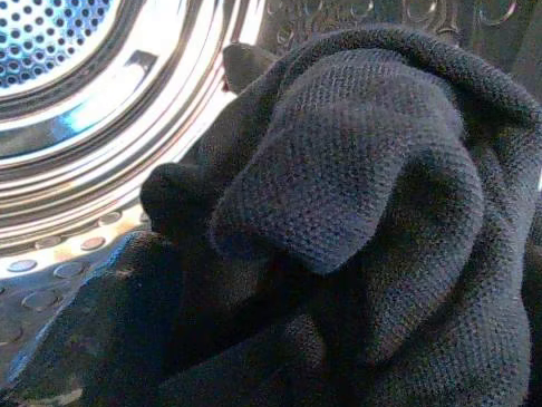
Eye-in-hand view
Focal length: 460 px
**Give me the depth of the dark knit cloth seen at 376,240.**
2.5 in

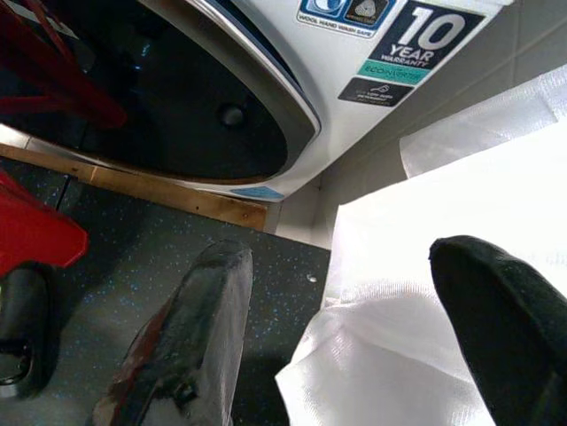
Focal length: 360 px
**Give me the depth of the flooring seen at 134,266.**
23.8 in

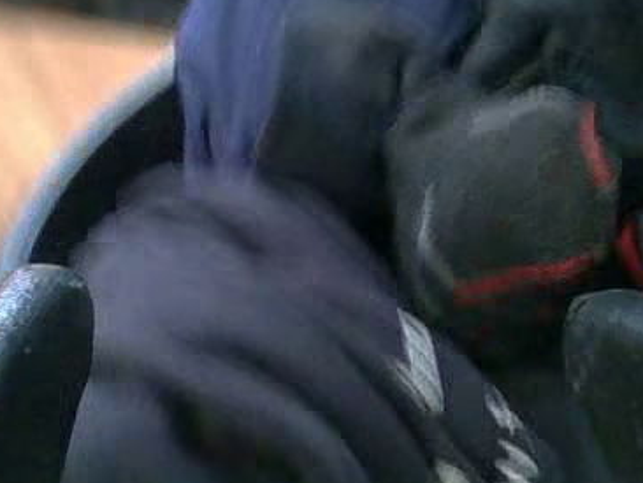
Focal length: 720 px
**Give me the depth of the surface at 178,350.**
4.6 in

